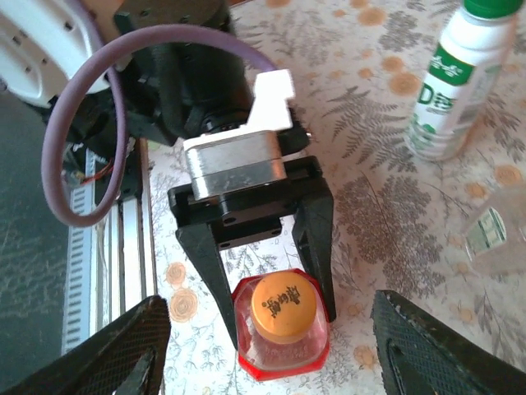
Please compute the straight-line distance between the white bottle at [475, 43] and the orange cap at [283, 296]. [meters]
Just about 0.245 m.

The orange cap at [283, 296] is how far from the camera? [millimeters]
140 mm from the camera.

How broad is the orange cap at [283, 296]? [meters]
roughly 0.028 m

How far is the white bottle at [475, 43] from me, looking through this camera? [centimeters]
About 24.2 cm from the camera.

